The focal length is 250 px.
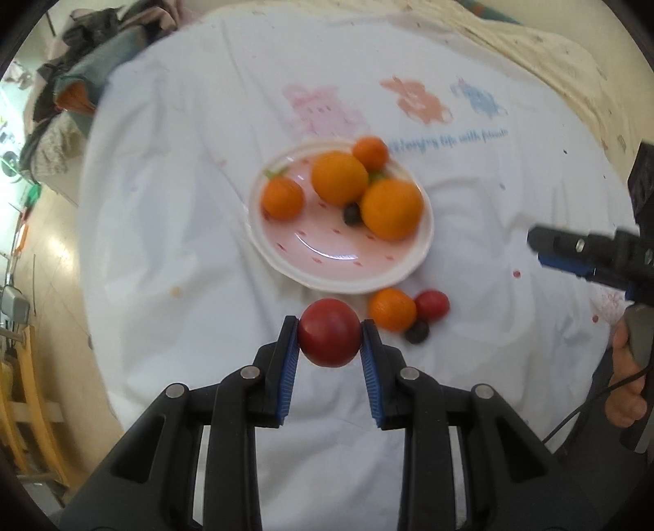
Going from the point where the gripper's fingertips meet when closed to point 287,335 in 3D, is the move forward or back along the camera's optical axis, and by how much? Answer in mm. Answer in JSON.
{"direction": "back", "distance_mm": 31}

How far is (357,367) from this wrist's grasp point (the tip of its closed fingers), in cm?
9.8

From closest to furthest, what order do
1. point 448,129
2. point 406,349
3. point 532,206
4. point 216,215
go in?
point 406,349 → point 216,215 → point 532,206 → point 448,129

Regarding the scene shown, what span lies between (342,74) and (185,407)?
1.626 ft

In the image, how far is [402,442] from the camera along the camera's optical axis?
171 millimetres

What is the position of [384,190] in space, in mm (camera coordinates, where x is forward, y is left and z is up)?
(232, -54, 69)

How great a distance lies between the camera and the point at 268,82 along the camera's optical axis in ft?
1.127

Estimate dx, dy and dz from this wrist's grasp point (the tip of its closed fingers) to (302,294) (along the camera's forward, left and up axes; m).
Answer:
(0.096, 0.023, 0.006)

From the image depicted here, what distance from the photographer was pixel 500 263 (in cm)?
24.8

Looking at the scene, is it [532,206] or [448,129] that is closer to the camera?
[532,206]

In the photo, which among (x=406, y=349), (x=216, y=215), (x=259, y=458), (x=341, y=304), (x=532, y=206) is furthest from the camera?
(x=532, y=206)

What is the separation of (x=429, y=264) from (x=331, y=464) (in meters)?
0.215

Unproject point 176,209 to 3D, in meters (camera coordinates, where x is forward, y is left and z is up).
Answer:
(0.241, 0.170, 0.059)

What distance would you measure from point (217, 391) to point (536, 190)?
17.67 inches

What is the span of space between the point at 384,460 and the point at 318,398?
0.273 feet

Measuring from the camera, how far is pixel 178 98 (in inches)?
12.46

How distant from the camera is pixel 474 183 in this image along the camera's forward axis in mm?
288

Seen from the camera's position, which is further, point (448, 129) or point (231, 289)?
point (448, 129)

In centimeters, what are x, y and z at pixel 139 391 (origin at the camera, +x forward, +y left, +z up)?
(17.0, 18.5, -12.7)

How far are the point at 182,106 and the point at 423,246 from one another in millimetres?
427

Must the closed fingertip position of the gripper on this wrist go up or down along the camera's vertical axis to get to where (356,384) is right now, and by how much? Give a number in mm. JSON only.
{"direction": "down", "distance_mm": 72}

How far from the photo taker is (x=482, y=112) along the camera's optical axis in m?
0.348

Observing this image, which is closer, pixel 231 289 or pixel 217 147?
pixel 231 289

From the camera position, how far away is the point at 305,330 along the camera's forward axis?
0.348 feet

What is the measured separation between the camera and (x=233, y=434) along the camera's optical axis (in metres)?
0.049

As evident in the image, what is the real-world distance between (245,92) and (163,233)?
27.0 cm

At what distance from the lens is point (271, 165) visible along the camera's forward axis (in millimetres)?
266
